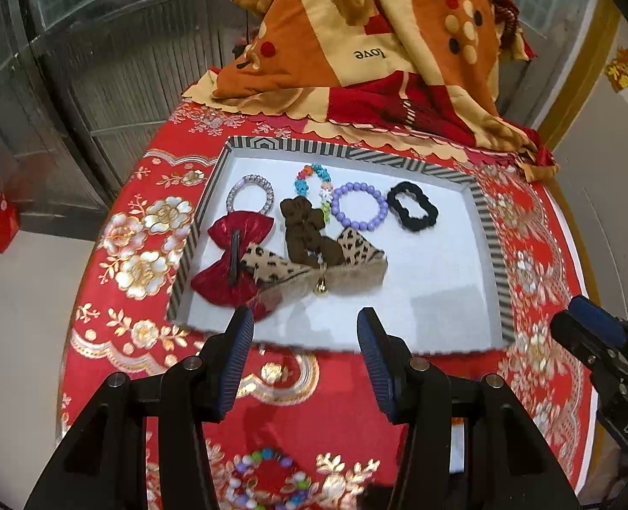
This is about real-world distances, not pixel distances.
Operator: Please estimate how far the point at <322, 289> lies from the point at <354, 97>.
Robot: Roughly 0.313 meters
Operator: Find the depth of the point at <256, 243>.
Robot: Roughly 0.256 meters
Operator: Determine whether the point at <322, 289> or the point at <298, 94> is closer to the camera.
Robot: The point at <322, 289>
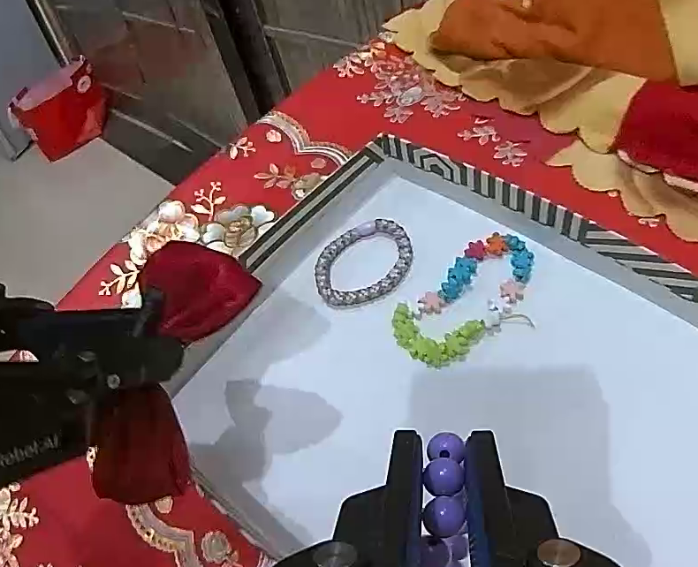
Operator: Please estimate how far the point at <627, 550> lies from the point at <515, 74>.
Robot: Roughly 0.353 meters
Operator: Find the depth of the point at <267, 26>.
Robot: Roughly 1.107 meters
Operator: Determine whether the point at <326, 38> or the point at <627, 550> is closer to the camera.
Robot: The point at <627, 550>
